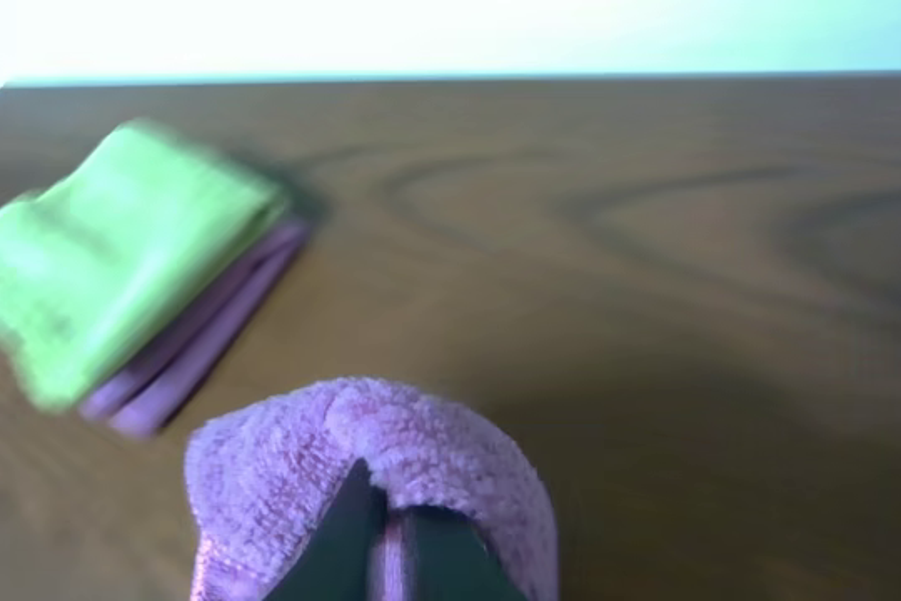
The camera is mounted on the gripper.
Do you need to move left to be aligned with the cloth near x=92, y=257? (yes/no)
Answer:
yes
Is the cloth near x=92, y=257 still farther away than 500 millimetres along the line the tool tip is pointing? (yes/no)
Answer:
no
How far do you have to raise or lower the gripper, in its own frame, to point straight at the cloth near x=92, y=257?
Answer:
down: 30 millimetres
